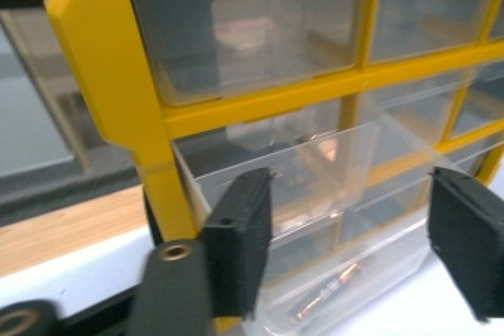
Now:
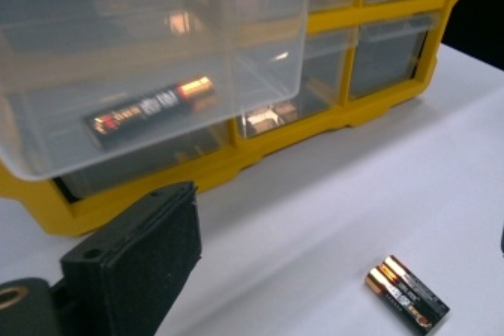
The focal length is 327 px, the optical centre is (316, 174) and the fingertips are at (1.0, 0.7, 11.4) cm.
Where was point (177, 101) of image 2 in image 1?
[339, 284]
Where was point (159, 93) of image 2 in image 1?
[328, 283]
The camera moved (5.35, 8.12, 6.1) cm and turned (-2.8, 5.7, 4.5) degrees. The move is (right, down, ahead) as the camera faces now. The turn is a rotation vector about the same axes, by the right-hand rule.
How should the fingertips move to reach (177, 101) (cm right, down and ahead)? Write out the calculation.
Match in image 1: (339, 284)
Lens distortion: small
Corrected for the turn = (339, 284) rotated by (2.8, -5.7, -4.5) degrees = (314, 265)
Parallax in y = 265 − 101 = 164 px
Pixels from centre = 265 − 174 = 91 px
Depth = (focal length × move down − pixels from centre × move ahead) / parallax = (327 × 8.12 − 91 × 6.1) / 164 = (2655.24 − 555.1) / 164 = 2100.14 / 164 = 12.8 cm
Right of the camera = (x − centre x) × depth / focal length = (177 − 316) × 12.8 / 327 = -5.4 cm
Down from the camera = (y − centre y) × depth / focal length = (101 − 174) × 12.8 / 327 = -2.9 cm
From the fingertips = (right, down, depth) − fingertips = (-5.4, -2.9, 12.8) − (1.0, 0.7, 11.4) = (-6.4, -3.6, 1.4) cm
Between the fingers? no
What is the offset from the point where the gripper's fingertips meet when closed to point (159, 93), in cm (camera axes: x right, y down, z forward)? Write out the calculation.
Match in image 1: (328, 283)
Lens distortion: small
Corrected for the turn = (328, 283) rotated by (2.8, -5.7, -4.5) degrees = (303, 266)
Parallax in y = 266 − 93 = 173 px
Pixels from centre = 266 − 174 = 92 px
Depth = (focal length × move down − pixels from centre × move ahead) / parallax = (327 × 8.12 − 92 × 6.1) / 173 = (2655.24 − 561.2) / 173 = 2094.04 / 173 = 12.1 cm
Right of the camera = (x − centre x) × depth / focal length = (159 − 316) × 12.1 / 327 = -5.8 cm
Down from the camera = (y − centre y) × depth / focal length = (93 − 174) × 12.1 / 327 = -3.0 cm
From the fingertips = (right, down, depth) − fingertips = (-5.8, -3.0, 12.1) − (1.0, 0.7, 11.4) = (-6.8, -3.7, 0.7) cm
Between the fingers? no
